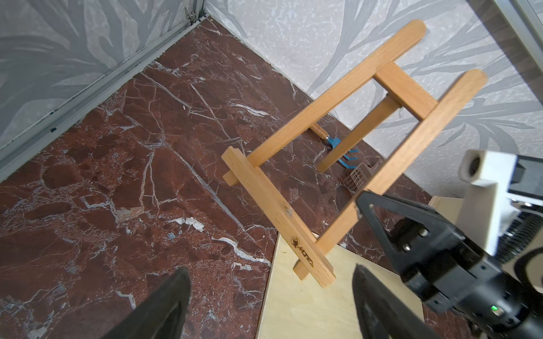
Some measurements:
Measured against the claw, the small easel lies right.
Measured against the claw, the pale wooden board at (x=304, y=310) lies right.
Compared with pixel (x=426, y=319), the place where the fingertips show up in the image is higher.
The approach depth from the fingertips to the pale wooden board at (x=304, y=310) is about 13.6 cm.
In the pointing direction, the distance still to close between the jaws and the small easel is 13.8 cm.
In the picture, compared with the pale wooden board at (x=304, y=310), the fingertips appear higher.
